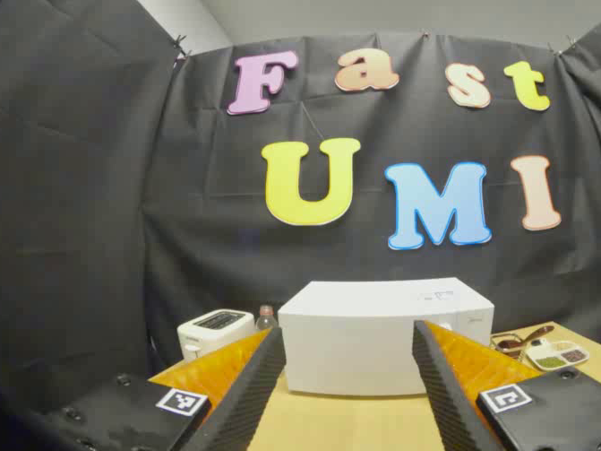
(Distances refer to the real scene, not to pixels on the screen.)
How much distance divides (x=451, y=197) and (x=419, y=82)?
54.4 cm

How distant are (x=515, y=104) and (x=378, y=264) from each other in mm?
939

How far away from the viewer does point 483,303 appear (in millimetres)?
461

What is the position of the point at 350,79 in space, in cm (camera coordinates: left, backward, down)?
(-18.3, -98.8, -65.8)

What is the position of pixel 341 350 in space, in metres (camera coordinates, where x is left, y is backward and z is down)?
(-0.074, -0.531, 0.291)

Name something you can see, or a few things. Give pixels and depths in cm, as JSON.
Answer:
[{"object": "microwave oven", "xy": [386, 337], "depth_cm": 50.3}, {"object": "dish", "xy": [557, 355], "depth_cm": 44.9}, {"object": "bottle", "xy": [266, 316], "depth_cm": 70.0}, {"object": "toaster", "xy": [214, 332], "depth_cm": 63.8}]

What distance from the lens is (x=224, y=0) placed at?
1746 millimetres

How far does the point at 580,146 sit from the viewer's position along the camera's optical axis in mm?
714

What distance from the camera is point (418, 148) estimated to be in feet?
2.93

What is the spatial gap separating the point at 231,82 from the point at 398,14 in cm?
179.3

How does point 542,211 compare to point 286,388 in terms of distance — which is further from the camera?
point 542,211

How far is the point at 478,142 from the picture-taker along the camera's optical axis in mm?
850

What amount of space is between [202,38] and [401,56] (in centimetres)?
192.2

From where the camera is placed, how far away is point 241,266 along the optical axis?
957 millimetres

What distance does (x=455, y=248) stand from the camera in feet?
2.71

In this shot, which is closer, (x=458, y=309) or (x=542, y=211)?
(x=458, y=309)

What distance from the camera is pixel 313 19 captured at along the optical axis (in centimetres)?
193.5

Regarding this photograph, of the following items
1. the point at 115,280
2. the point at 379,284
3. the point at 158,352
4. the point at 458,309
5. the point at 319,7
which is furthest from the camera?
the point at 319,7
